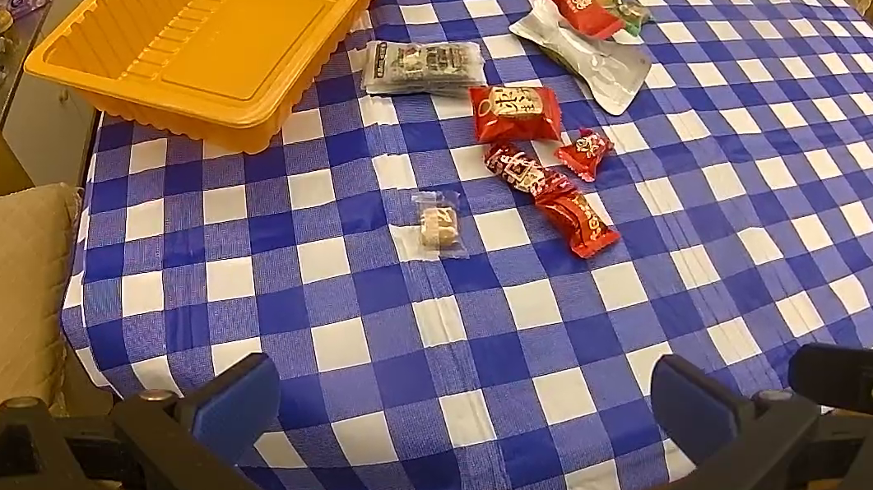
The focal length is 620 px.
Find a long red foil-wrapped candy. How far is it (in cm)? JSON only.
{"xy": [506, 113], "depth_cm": 39.0}
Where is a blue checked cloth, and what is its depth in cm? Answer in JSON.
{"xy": [785, 187], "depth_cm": 41.4}
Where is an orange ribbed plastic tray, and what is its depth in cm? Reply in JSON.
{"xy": [209, 34], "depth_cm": 45.8}
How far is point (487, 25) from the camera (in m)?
0.487
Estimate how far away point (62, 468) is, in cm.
6.3
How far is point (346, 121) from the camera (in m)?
0.410
